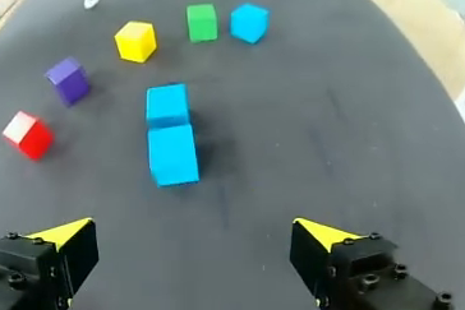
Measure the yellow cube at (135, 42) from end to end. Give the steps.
Actual size ≈ 4.1 cm
Edges: (116, 42), (155, 42)
Apparent size = 155 − 116 = 39 px
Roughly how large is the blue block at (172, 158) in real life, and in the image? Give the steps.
Actual size ≈ 3.9 cm
Edges: (168, 128), (176, 183)
Apparent size = √((176 − 168)² + (183 − 128)²) = 56 px
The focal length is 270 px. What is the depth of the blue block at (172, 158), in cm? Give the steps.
Distance = focal length × actual size / apparent size = 270 × 3.9 / 56 = 18.8 cm
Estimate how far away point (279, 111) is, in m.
0.225
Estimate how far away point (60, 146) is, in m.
0.217
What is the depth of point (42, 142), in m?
0.208
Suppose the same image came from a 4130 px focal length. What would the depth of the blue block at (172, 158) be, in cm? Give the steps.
Distance = focal length × actual size / apparent size = 4130 × 3.9 / 56 = 287.6 cm
